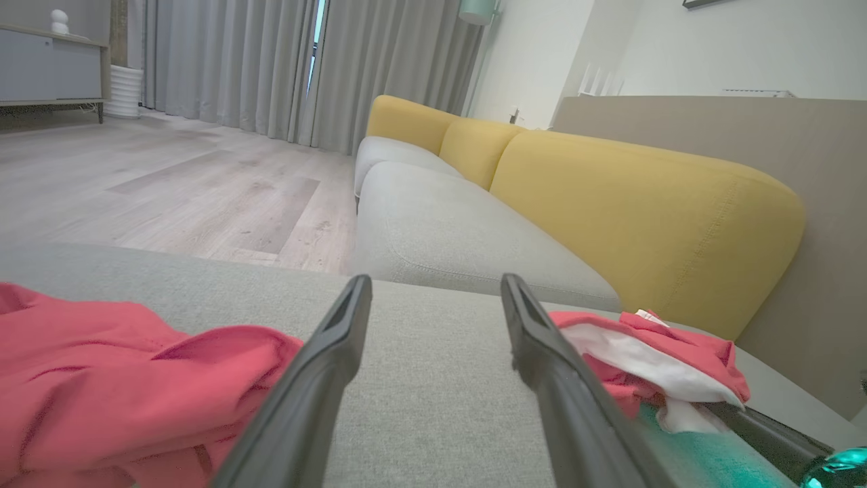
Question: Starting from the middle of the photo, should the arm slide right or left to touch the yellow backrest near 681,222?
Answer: Right.

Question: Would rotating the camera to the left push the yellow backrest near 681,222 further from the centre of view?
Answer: Yes.

